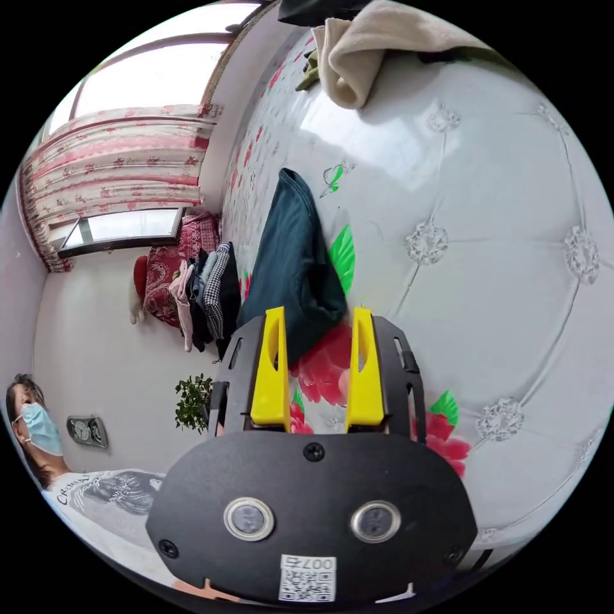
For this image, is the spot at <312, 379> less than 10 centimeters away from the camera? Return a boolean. false
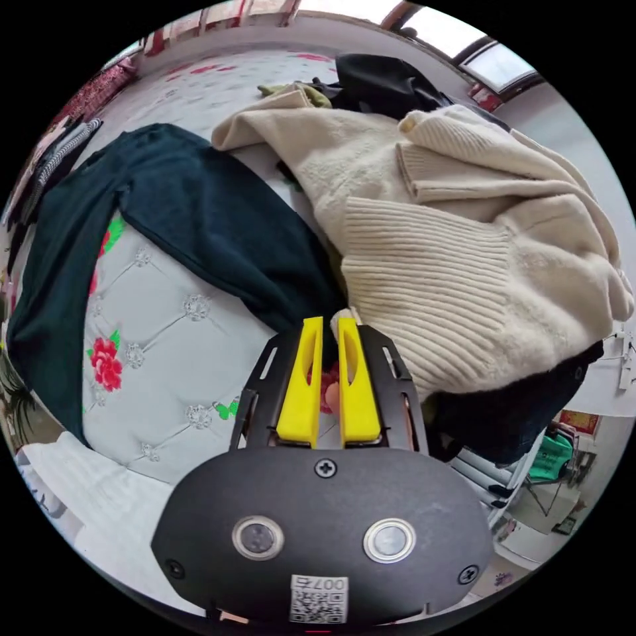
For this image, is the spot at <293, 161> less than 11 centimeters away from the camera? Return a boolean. false
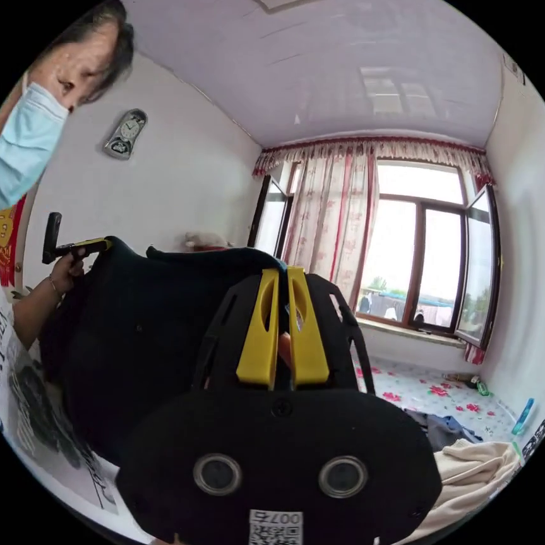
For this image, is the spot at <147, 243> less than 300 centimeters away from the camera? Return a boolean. true
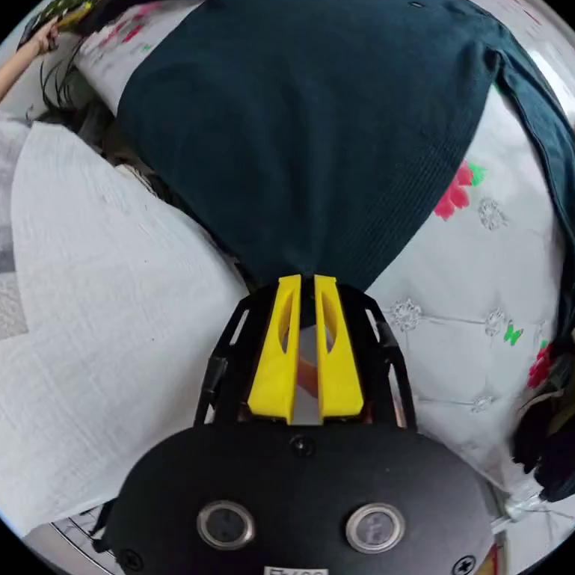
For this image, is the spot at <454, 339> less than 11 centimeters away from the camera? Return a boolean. false
